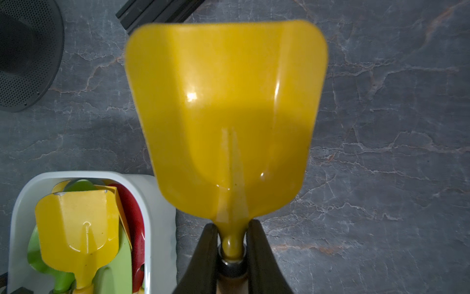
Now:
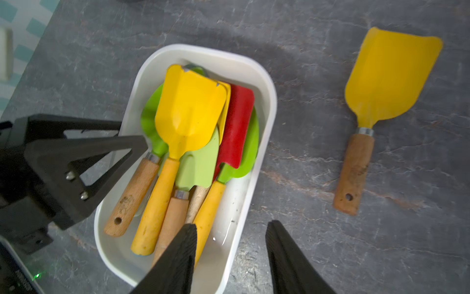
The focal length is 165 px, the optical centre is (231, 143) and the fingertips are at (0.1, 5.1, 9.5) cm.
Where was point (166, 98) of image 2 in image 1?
[49, 230]
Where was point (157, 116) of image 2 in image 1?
[43, 255]
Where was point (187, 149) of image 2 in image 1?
[99, 266]
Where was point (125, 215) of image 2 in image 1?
out of view
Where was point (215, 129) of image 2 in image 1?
[121, 234]
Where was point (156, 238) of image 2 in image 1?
out of view
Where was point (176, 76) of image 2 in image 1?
[52, 205]
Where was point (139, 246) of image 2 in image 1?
out of view
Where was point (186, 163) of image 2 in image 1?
[102, 281]
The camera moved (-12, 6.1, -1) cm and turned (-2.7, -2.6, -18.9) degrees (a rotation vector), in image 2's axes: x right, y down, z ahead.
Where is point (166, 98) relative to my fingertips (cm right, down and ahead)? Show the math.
In image 1: (49, 230)
Lens distortion: small
Without the rotation = (49, 230) rotated by (2.7, 2.6, 18.9) degrees = (52, 159)
Shift in x = 52 − 166 = -114 px
Pixels from centre = 52 − 231 = -179 px
Depth = (focal length × move right − pixels from centre × move ahead) ÷ shift = (165 × (-12) − (-179) × (-1)) ÷ (-114) = (-1980 − 179) ÷ (-114) = -2159 ÷ (-114) = 18.9 cm
Right of the camera ≈ -7.5 cm
Down from the camera ≈ -4.9 cm
From the fingertips = (right, down, depth) − fingertips = (-7.5, -4.9, 18.9) − (0.1, 5.1, 9.5) = (-7.6, -10.0, 9.4) cm
Is that point where the fingertips would close? no
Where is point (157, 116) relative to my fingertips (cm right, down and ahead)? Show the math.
In image 1: (43, 255)
Lens distortion: small
Without the rotation = (43, 255) rotated by (2.7, 2.6, 18.9) degrees = (40, 179)
Shift in x = 40 − 157 = -117 px
Pixels from centre = 40 − 231 = -191 px
Depth = (focal length × move right − pixels from centre × move ahead) ÷ shift = (165 × (-12) − (-191) × (-1)) ÷ (-117) = (-1980 − 191) ÷ (-117) = -2171 ÷ (-117) = 18.6 cm
Right of the camera ≈ -8.4 cm
Down from the camera ≈ -2.8 cm
From the fingertips = (right, down, depth) − fingertips = (-8.4, -2.8, 18.6) − (0.1, 5.1, 9.5) = (-8.5, -7.9, 9.1) cm
Is that point where the fingertips would close? no
